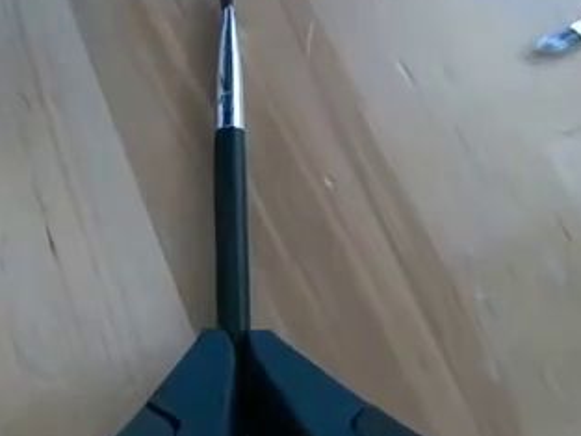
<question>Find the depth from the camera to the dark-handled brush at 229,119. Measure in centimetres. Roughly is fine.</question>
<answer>~13 centimetres.</answer>
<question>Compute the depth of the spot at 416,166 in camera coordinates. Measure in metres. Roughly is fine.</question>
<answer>~0.14 metres.</answer>
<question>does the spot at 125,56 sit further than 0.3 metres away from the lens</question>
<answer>No.</answer>
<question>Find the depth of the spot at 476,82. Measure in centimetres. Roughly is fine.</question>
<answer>~15 centimetres.</answer>
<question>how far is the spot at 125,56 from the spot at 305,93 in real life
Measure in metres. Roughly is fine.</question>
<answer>~0.04 metres.</answer>
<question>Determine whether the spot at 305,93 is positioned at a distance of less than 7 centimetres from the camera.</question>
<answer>No.</answer>
